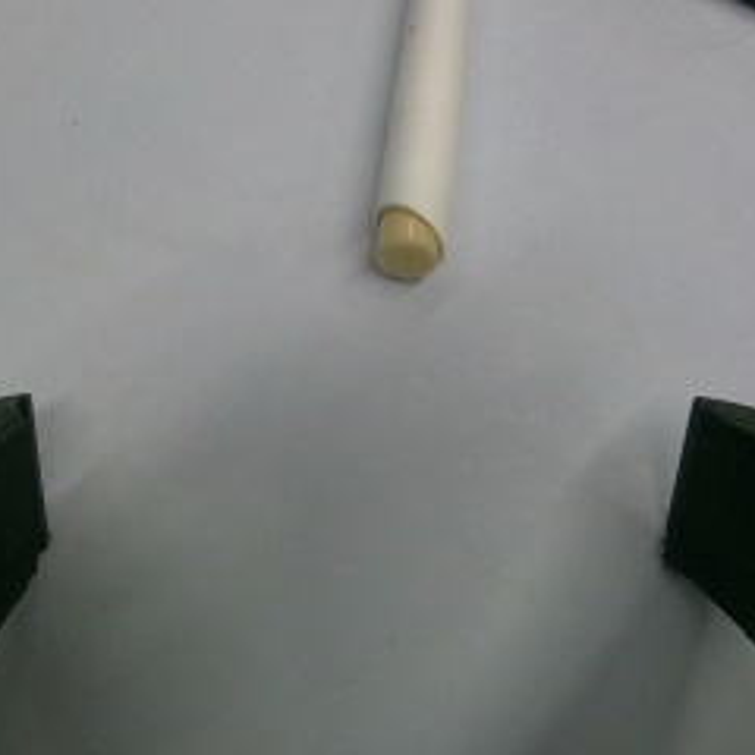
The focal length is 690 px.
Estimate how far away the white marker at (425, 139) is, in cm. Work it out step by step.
Real size ≈ 1.3 cm
Edge pixels: (386, 135), (458, 144)
Size in pixels = √((458 − 386)² + (144 − 135)²) = 73 px
Distance = focal length × real size ÷ size in pixels = 690 × 1.3 ÷ 73 = 12.3 cm
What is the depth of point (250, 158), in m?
0.132
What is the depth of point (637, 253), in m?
0.123
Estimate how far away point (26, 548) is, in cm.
8.5
